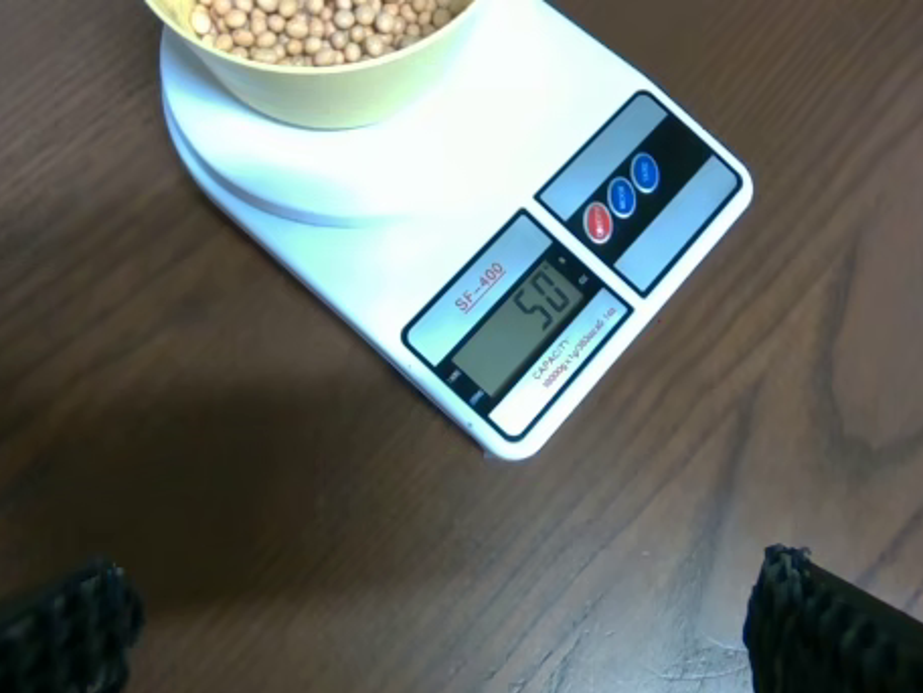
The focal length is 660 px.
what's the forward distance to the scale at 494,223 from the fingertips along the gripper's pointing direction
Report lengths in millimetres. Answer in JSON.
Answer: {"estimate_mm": 166}
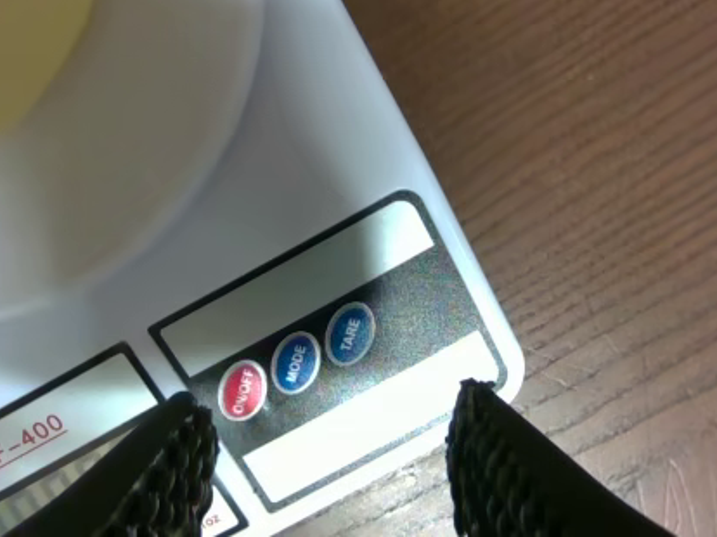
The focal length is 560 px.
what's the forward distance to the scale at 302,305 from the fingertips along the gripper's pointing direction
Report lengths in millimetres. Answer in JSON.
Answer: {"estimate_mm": 37}
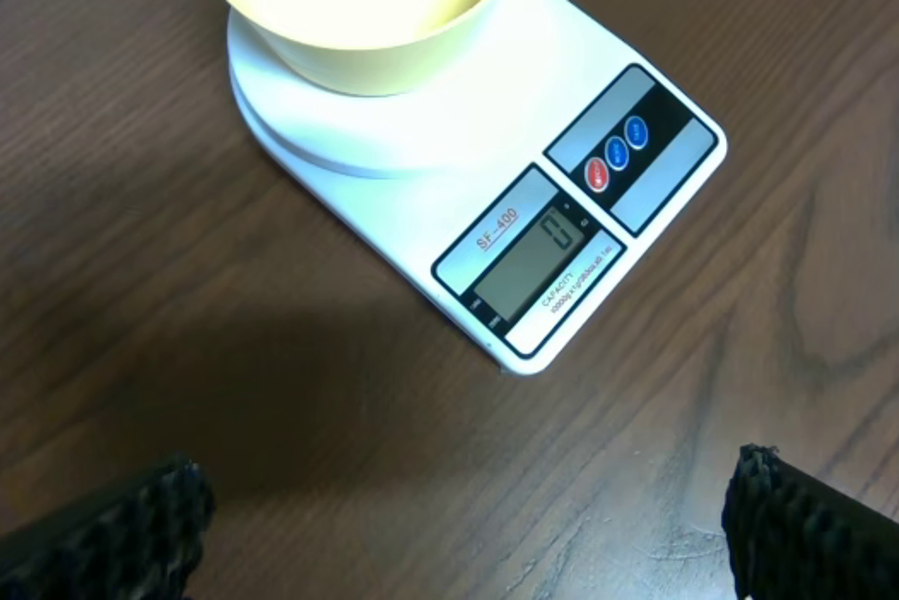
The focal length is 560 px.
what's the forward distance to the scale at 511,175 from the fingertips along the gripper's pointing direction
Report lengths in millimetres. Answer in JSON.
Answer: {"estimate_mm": 166}
